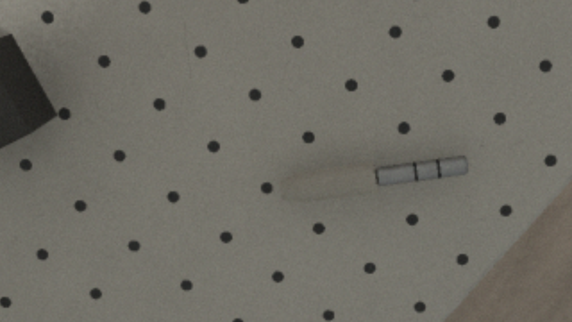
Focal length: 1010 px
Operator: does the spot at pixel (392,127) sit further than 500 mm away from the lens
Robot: no
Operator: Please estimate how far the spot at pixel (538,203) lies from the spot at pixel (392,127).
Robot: about 55 mm
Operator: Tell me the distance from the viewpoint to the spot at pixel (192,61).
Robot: about 327 mm
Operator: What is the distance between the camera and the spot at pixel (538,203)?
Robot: about 331 mm
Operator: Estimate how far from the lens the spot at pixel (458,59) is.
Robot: about 321 mm
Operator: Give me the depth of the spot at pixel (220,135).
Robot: about 333 mm
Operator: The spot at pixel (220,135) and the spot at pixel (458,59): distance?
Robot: about 81 mm
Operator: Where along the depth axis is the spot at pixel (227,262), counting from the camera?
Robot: about 343 mm
